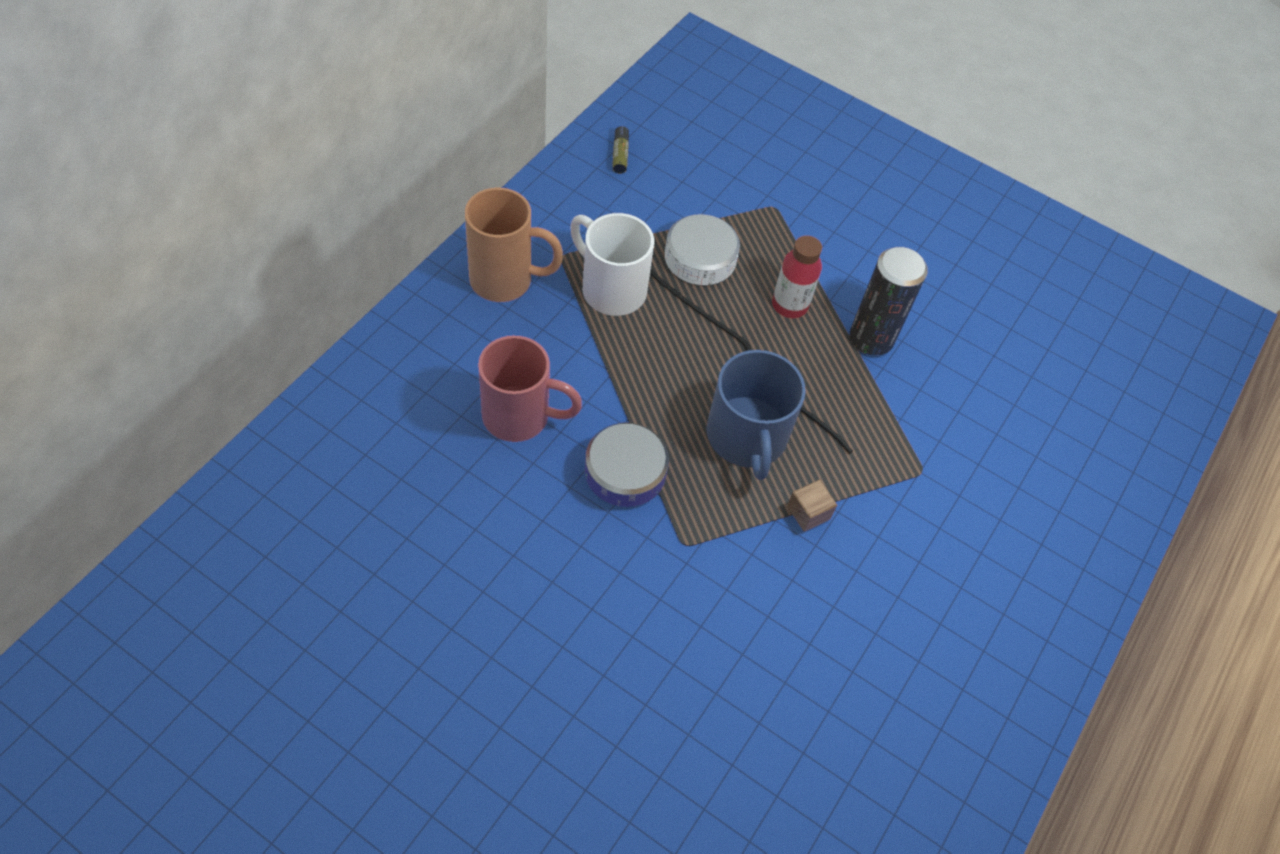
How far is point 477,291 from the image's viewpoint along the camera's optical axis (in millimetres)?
1292

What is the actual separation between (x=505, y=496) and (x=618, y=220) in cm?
33.6

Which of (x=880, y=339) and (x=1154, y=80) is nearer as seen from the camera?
(x=880, y=339)

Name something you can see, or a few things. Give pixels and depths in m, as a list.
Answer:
- can [887,300]: 1.207 m

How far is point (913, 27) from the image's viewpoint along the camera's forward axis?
2.834m

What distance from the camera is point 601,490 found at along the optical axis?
114.8 cm

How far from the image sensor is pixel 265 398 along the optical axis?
65.75 inches

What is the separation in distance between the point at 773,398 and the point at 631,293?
19.7 cm

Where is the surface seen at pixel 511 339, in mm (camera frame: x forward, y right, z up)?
(1157, -131, 89)

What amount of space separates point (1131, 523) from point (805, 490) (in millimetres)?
360

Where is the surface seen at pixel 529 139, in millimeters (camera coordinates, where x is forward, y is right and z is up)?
(1944, -189, 491)

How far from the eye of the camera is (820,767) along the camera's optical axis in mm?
1044

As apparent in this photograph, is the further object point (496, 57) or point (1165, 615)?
point (496, 57)

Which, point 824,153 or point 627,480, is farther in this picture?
point 824,153

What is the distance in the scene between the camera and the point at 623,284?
1247mm

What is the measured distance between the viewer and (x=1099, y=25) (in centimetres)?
289.9

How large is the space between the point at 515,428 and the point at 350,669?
0.289 meters

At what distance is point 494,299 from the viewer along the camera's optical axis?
1289 millimetres
